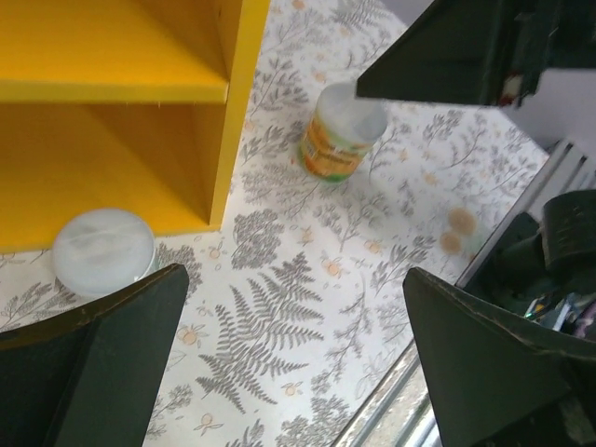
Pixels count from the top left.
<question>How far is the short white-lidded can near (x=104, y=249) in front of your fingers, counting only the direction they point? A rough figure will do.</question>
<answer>7 centimeters.</answer>
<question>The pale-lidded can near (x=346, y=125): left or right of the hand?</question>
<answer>Right.</answer>
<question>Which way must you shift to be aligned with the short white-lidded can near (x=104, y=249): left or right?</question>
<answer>Left.</answer>
